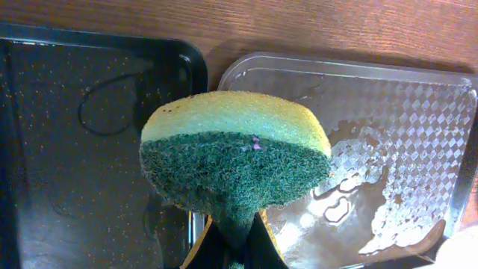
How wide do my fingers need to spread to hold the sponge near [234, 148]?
approximately 54 mm
